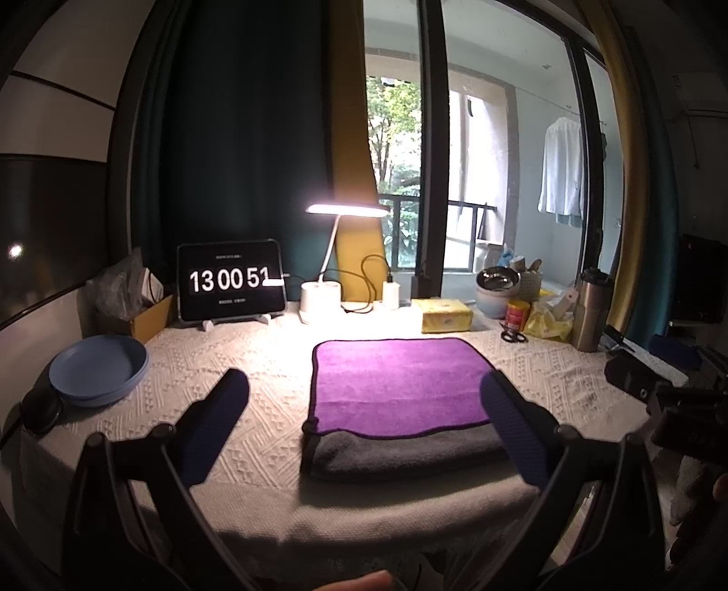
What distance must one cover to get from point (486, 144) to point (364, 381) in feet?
9.148

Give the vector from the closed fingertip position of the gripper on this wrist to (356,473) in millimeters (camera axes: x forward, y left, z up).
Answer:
(90, 5, -131)

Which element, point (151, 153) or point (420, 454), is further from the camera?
point (151, 153)

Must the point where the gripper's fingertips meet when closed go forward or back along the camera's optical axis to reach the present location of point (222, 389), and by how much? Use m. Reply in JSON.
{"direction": "back", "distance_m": 0.043}

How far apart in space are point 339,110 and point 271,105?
16.7cm

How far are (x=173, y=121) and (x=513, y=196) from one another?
2545mm

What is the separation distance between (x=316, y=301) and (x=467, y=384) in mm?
377

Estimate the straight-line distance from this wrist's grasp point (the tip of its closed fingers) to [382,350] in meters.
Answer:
0.371

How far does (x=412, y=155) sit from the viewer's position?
2566mm

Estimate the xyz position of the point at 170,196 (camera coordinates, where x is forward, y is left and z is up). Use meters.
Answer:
(0.537, 0.472, 0.240)

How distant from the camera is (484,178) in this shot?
2417 millimetres

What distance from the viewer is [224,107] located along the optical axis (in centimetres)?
49.5

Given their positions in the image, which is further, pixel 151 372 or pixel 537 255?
pixel 537 255

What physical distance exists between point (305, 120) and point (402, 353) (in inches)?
21.19

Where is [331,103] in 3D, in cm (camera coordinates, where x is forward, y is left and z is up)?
(51.9, 6.9, 42.8)

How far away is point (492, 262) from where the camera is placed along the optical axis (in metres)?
2.311

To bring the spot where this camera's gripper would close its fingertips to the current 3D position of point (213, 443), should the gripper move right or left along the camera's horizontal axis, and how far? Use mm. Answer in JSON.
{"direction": "left", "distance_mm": 50}

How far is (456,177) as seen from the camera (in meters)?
2.808

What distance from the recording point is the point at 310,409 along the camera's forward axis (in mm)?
327

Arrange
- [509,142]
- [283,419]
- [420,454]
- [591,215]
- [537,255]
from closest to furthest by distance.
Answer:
[420,454] < [283,419] < [591,215] < [509,142] < [537,255]

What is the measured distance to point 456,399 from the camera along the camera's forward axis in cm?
35.0

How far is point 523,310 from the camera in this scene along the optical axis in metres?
0.561

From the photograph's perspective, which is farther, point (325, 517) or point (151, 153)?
point (151, 153)

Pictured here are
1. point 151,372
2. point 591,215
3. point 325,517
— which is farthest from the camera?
point 591,215

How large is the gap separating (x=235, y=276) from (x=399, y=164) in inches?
94.74

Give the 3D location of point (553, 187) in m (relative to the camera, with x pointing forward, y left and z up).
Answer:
(1.587, -1.409, 0.781)

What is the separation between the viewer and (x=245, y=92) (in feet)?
1.622
